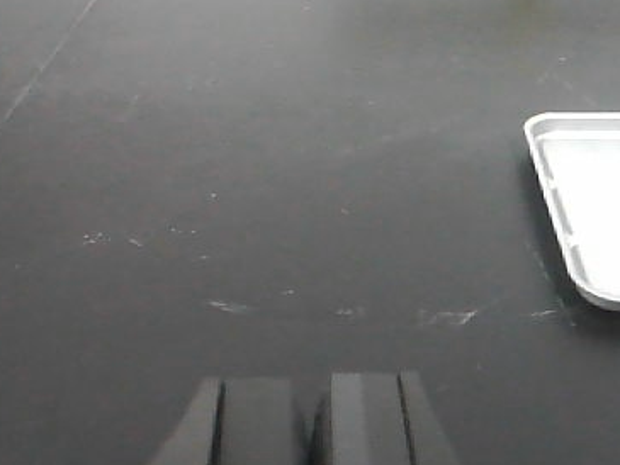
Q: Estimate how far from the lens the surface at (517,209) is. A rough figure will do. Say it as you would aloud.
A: Three hundred eighty-three millimetres.
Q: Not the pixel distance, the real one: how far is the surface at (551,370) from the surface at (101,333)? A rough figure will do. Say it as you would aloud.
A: One hundred sixty-nine millimetres.
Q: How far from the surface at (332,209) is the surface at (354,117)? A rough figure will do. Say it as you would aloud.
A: Eighty-eight millimetres.
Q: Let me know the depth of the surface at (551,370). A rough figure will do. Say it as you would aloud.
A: Three hundred three millimetres.
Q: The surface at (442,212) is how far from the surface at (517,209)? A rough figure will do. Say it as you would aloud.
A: Thirty-four millimetres.
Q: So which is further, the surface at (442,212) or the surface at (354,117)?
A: The surface at (354,117).
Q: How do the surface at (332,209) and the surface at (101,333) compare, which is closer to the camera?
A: The surface at (101,333).
